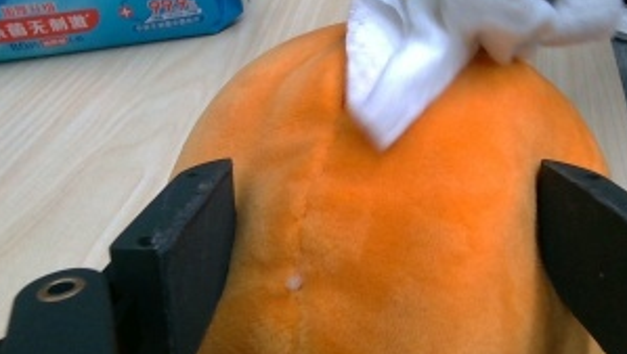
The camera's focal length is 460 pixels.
the spot at (567, 329) camera range (mm):
83
the spot at (82, 118) depth value (mm):
236
measured depth of the spot at (263, 267) (mm):
81
sensor-to-spot at (300, 298) distance (mm):
76
